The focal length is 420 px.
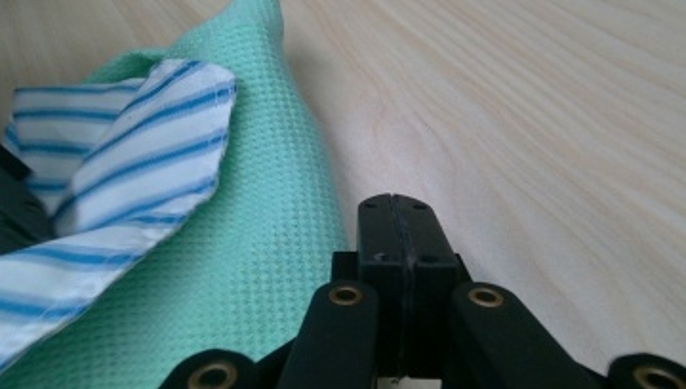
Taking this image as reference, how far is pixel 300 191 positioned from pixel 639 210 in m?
0.113

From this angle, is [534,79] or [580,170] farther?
[534,79]

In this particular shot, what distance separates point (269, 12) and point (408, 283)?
115mm

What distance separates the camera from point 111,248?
8.7 cm

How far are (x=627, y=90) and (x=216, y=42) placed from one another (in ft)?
0.509

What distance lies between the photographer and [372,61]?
179 mm

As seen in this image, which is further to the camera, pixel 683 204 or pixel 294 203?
pixel 683 204

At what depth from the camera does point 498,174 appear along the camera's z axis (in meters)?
0.145

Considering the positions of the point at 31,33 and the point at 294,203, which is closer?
the point at 294,203

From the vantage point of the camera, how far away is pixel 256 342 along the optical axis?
88 mm

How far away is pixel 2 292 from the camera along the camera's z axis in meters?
0.081

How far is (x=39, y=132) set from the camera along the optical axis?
15.4 centimetres

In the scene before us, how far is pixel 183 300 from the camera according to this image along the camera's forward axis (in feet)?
0.312

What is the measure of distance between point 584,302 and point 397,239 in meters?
0.077

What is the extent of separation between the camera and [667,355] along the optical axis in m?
0.112

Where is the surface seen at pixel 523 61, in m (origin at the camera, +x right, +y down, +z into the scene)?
(0.075, -0.055, 0.171)

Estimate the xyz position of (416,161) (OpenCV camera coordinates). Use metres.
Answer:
(0.027, -0.012, 0.152)

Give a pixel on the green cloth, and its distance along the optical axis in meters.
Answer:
[252, 256], 0.093 meters
